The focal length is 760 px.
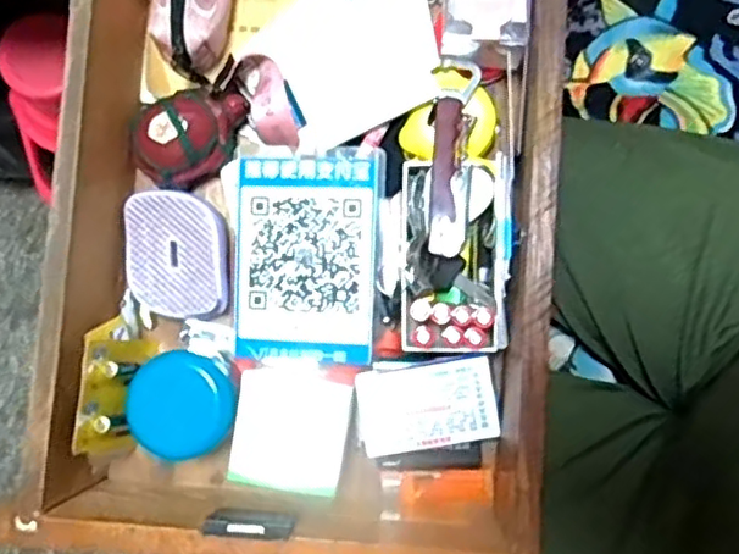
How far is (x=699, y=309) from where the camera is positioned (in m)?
0.549

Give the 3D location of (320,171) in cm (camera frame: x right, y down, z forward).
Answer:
(-3.3, -7.1, 51.2)

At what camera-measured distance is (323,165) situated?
51.1 centimetres

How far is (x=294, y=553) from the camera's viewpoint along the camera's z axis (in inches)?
17.01

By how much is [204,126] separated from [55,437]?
0.721ft

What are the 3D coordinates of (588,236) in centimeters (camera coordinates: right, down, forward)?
(16.9, -3.2, 58.5)

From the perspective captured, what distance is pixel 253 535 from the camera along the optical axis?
1.425 feet

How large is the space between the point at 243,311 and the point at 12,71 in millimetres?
446

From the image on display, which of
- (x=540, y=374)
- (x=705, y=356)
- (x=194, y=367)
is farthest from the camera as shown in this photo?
(x=705, y=356)

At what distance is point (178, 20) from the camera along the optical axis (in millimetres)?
497

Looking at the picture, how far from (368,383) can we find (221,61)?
0.247 meters

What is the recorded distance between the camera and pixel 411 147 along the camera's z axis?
0.516 metres

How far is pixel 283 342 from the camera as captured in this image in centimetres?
51.9

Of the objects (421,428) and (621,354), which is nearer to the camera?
(421,428)

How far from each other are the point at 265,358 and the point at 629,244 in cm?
28.4

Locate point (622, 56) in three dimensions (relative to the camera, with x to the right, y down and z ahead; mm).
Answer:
(223, -194, 669)

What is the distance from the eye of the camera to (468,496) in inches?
20.34

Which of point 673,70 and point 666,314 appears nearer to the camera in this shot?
point 666,314

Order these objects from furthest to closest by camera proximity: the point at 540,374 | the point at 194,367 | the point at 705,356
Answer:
the point at 705,356 > the point at 194,367 > the point at 540,374

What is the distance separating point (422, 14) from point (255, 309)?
229mm

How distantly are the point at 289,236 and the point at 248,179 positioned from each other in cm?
4.8

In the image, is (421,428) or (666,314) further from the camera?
(666,314)

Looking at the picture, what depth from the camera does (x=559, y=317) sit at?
0.641 m
